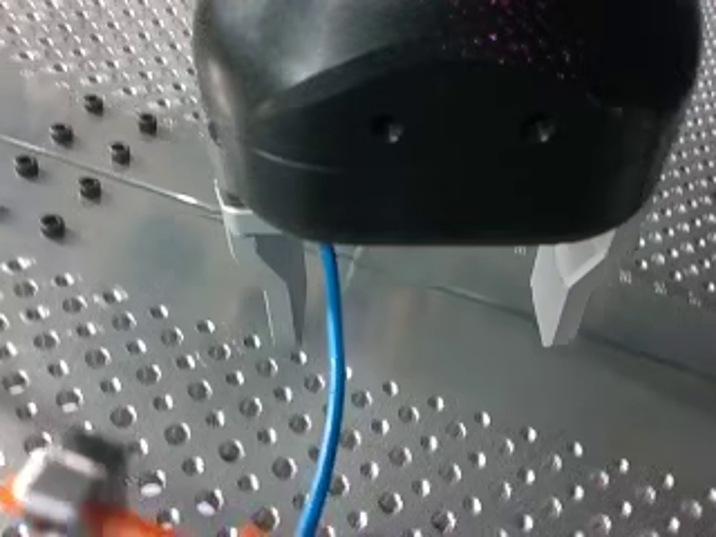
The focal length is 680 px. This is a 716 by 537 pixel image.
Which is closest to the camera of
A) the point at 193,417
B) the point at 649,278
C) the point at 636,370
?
the point at 193,417

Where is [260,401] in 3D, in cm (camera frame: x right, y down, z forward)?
(-3.7, 5.1, 25.9)

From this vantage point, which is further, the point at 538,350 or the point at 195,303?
the point at 538,350

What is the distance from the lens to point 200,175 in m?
0.346

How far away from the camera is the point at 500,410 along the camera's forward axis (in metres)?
0.283

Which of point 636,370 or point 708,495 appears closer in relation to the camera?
point 708,495

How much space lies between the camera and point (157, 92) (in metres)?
0.388

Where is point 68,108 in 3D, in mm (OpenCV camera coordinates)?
(-151, -83, 360)

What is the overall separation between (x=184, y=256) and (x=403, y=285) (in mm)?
102

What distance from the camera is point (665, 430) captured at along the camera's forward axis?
0.971ft

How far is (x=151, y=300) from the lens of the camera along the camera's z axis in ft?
0.924

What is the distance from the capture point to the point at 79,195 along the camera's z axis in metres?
0.316

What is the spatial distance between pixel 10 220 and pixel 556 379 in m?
0.248

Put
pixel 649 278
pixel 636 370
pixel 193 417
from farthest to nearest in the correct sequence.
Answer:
pixel 649 278, pixel 636 370, pixel 193 417

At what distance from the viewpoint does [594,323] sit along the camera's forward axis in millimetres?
334

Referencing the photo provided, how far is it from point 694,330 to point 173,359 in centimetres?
25.9

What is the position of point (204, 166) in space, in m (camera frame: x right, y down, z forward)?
(-0.078, -0.052, 0.351)

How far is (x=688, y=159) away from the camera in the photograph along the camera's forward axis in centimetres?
47.8

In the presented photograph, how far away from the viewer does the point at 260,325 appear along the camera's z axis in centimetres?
28.6

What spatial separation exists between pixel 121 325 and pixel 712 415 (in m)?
0.263

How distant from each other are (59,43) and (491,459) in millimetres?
331

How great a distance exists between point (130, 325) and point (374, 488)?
11.7cm

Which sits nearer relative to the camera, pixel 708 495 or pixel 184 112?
pixel 708 495
